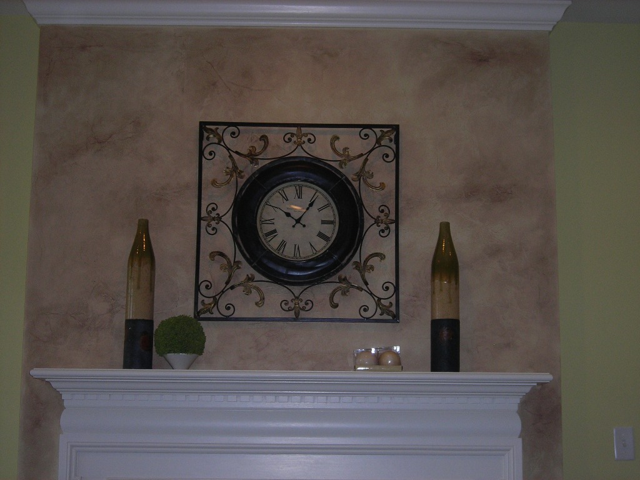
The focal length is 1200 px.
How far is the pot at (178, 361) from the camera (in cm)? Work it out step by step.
Endpoints: (163, 357), (198, 357)
Real span ≈ 11.8 cm
Apparent span = 198 - 163 = 35 px
Distance from the camera = focal length * real span / apparent span = 1200 * 11.8 / 35 = 404.6 cm
